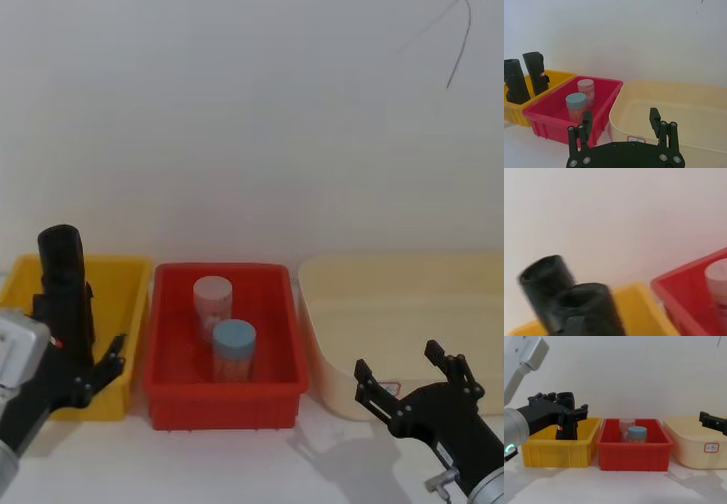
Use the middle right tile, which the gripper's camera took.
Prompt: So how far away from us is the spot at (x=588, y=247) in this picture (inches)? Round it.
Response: 19 inches

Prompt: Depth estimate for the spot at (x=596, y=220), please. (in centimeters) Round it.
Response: 48 centimeters

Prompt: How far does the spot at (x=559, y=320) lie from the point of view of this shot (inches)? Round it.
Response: 8 inches

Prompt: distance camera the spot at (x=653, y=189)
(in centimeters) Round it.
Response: 49 centimeters

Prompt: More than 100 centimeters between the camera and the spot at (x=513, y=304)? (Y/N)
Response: N

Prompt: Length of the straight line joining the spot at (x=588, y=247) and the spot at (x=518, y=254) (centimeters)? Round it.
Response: 9 centimeters

